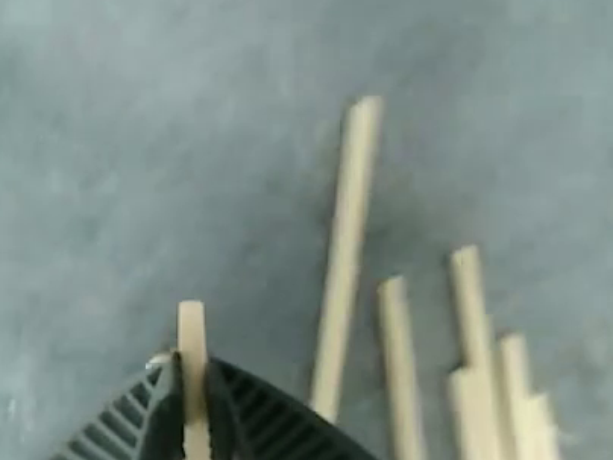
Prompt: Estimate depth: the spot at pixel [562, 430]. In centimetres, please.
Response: 16.7 cm

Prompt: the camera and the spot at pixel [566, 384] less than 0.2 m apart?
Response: yes

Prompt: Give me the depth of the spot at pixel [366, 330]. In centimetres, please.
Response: 15.2 cm

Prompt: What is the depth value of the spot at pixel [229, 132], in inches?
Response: 5.6 in

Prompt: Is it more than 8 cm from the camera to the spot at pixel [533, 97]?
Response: yes

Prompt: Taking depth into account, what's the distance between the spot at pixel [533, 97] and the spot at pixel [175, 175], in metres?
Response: 0.077 m

